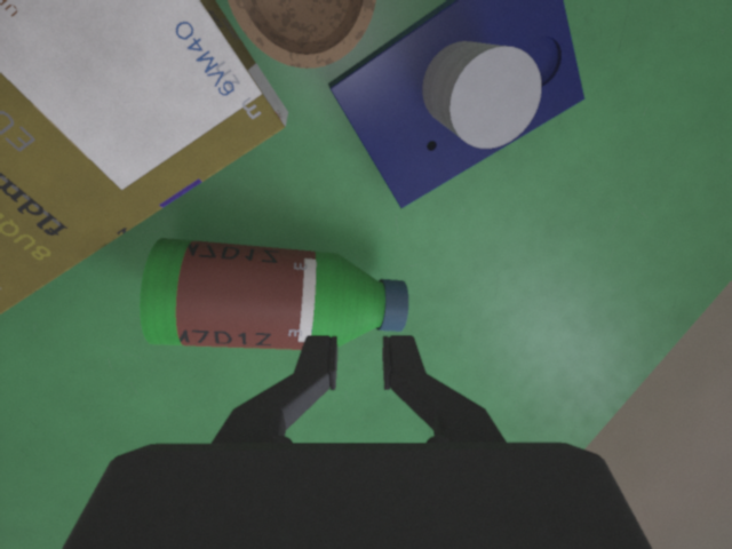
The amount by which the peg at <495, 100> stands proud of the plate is 4.0 centimeters.
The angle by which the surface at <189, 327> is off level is 0 deg.
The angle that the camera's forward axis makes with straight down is 34 deg.
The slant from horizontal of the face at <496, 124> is 0 deg.
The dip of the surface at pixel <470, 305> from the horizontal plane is 0 deg.
